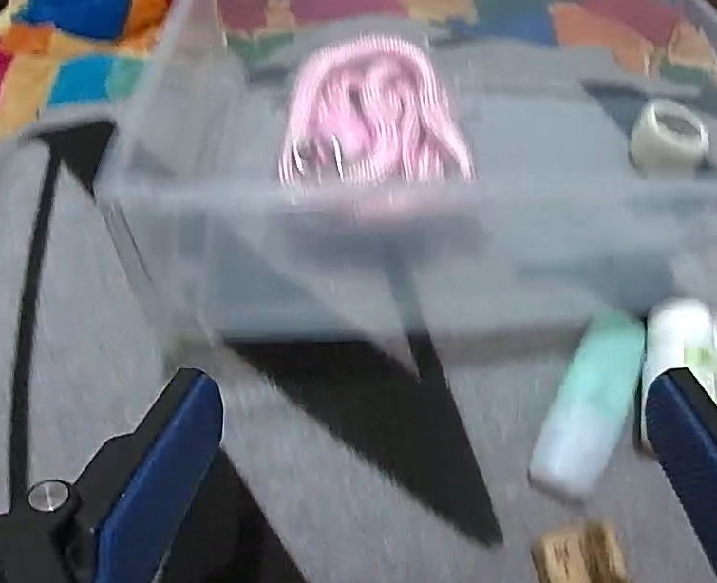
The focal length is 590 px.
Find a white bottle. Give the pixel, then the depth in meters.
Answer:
[673,341], 0.176 meters

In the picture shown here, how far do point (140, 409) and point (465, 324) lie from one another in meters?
0.116

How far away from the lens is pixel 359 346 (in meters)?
0.202

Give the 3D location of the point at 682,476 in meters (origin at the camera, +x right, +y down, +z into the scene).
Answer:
(0.056, 0.035, 0.090)

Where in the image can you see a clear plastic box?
(208, 213)

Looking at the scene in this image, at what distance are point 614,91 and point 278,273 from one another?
240 millimetres

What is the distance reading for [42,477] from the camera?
0.540 feet

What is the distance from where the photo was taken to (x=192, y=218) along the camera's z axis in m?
0.145

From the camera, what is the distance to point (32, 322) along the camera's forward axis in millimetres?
198

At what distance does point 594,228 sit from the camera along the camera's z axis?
0.161m

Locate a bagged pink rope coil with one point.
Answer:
[374, 122]

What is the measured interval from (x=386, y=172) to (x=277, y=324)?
0.231 ft

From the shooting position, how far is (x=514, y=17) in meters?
0.259

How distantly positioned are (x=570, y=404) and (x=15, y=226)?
0.232 metres

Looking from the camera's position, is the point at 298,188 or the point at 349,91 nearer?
the point at 298,188

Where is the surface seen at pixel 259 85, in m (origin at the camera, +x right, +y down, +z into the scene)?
(-0.052, -0.103, 0.281)

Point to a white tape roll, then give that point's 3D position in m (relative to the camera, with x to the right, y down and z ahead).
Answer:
(669, 137), at (0.145, -0.070, 0.239)

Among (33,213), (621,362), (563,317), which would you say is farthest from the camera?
(33,213)

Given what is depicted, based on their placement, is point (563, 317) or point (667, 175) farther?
point (667, 175)

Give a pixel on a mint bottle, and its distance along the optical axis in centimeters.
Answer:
(583, 412), 17.3 centimeters

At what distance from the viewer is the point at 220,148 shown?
256 millimetres

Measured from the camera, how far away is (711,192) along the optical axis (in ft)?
0.494
